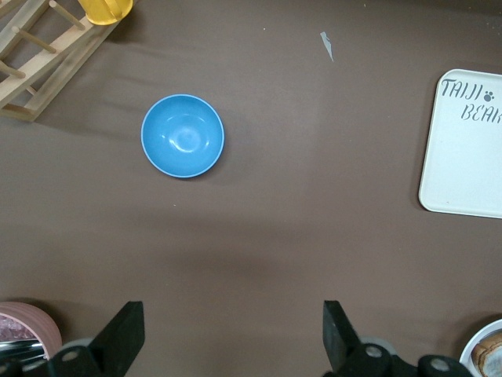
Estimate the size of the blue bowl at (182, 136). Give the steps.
True size ≈ 13.6 cm
Edge pixels: (140, 136), (224, 136)
Apparent size = 224 − 140 = 84 px
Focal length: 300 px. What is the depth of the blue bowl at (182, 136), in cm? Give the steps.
Depth = focal length × true size / apparent size = 300 × 13.6 / 84 = 48.6 cm
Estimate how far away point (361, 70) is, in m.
0.549
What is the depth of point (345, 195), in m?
0.574
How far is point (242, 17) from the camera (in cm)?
52.8
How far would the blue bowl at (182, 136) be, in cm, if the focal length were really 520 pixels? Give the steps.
Depth = focal length × true size / apparent size = 520 × 13.6 / 84 = 84.2 cm
